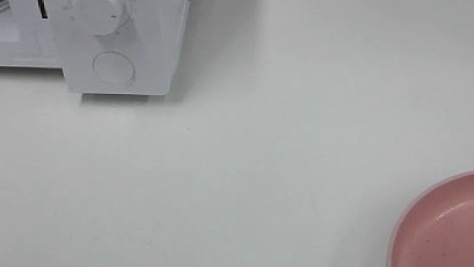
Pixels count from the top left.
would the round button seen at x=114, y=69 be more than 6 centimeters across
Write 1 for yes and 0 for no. 0
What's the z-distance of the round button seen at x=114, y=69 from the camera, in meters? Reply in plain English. The camera is separated from the round button seen at x=114, y=69 by 0.503 meters.
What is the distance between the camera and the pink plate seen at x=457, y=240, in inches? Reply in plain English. The camera sees the pink plate seen at x=457, y=240 at a depth of 16.2 inches.
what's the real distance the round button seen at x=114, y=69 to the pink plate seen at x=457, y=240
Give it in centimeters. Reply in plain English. In the real scene, the round button seen at x=114, y=69 and the pink plate seen at x=457, y=240 are separated by 31.0 centimeters, point to point.
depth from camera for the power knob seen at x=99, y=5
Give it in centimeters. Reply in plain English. The power knob seen at x=99, y=5 appears at a camera distance of 43.7 centimeters.
